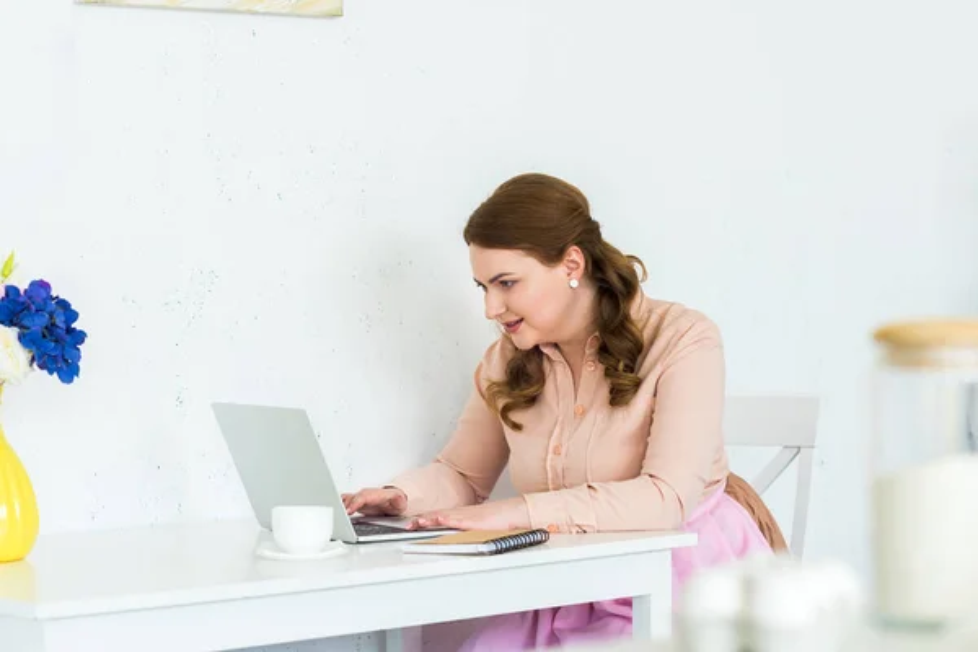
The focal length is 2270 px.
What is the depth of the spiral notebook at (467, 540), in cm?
337.2
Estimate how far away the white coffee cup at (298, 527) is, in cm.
328.8
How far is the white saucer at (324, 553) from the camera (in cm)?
333.4
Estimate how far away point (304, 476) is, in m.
3.451
